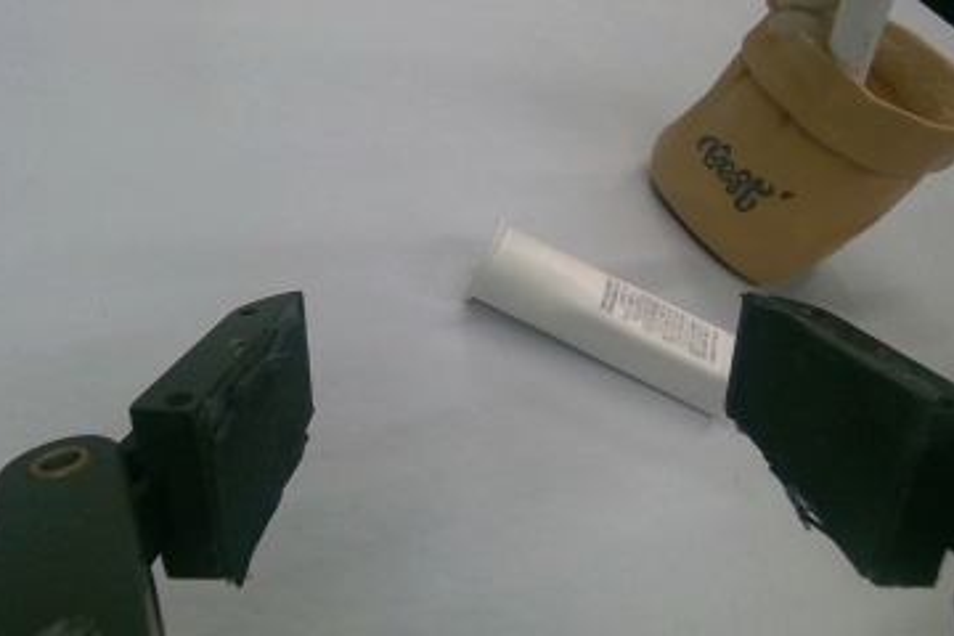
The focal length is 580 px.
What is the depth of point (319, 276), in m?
0.174
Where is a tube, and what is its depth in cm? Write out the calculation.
Location: (661, 345)
Opposite edges: (593, 354), (628, 283)
Apparent span = sqrt((628 - 593)**2 + (354 - 283)**2) = 79 px
Physical span ~ 2.4 cm
Distance = focal length * physical span / apparent span = 580 * 2.4 / 79 = 17.6 cm
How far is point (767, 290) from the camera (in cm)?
22.5
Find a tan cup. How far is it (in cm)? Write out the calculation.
Location: (798, 152)
Opposite edges: (743, 53), (884, 214)
Apparent span = sqrt((884 - 743)**2 + (214 - 53)**2) = 214 px
Physical span ~ 7.2 cm
Distance = focal length * physical span / apparent span = 580 * 7.2 / 214 = 19.5 cm
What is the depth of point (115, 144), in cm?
18.4
